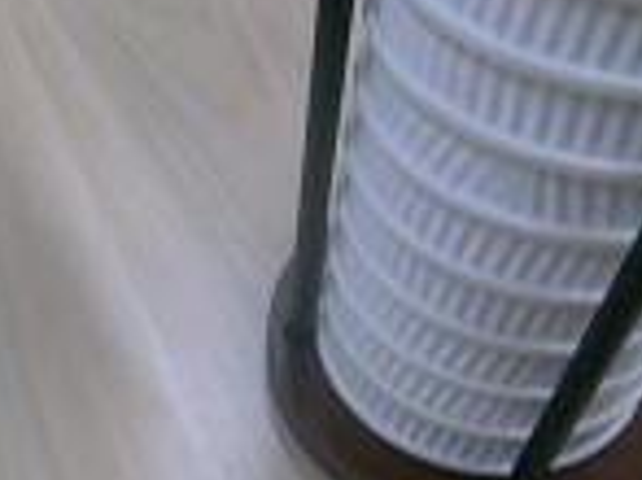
- How far away from the viewer does point (89, 85) sit (mm)?
- 315 millimetres
- Tell me the distance from the viewpoint to point (351, 106). I need it in mm.
- 188 millimetres
- From this vantage point, how far off is point (578, 159) (mm)?
- 151 millimetres
- What is the depth value of point (565, 264) (mm)?
- 167 millimetres
- distance from camera to point (596, 246) (mm)?
- 162 millimetres
- Let me know the depth of point (185, 346). I need it in mm.
- 245 millimetres
